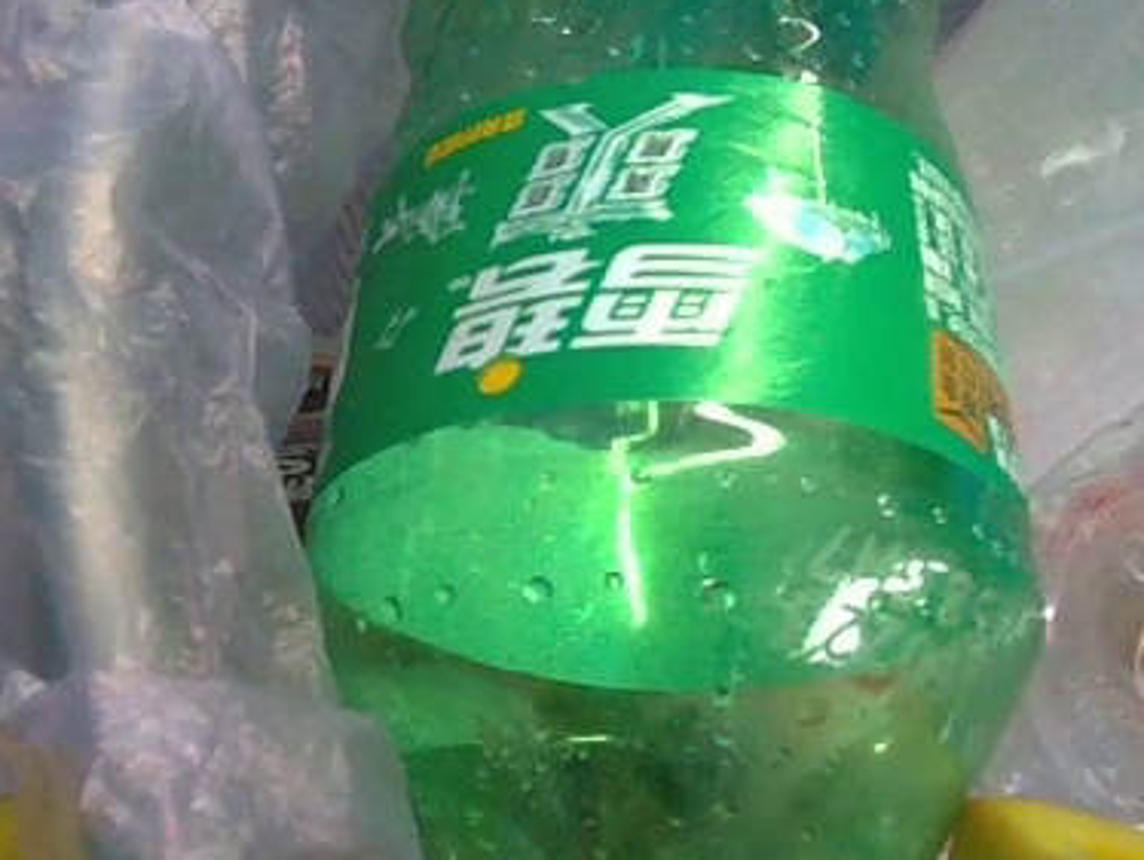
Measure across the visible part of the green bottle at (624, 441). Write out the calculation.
Actual size ≈ 6.2 cm
Endpoints: (316, 490), (1002, 382)
Size in pixels = √((1002 - 316)² + (490 - 382)²) = 694 px
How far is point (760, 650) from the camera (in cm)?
9.1
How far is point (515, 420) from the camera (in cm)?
9.9
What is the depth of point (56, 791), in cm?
7.5
